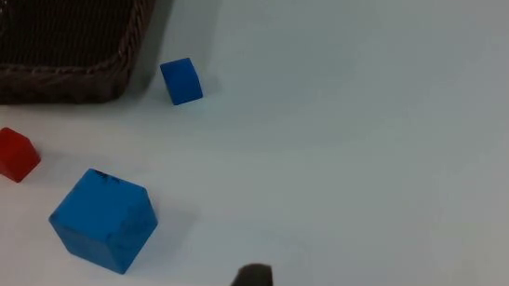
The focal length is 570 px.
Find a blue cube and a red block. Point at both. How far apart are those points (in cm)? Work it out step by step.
Blue cube: at (104, 221), depth ≈ 39.5 cm
Red block: at (20, 156), depth ≈ 46.8 cm
Offset across the image ≈ 10.3 cm
Depth offset = 46.8 - 39.5 = 7.3 cm
Total distance = sqrt(offset across the image^2 + depth offset^2) = sqrt(10.3^2 + 7.3^2) = 12.6 cm
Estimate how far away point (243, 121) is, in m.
0.519
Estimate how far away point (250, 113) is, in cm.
52.6
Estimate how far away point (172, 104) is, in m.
0.533
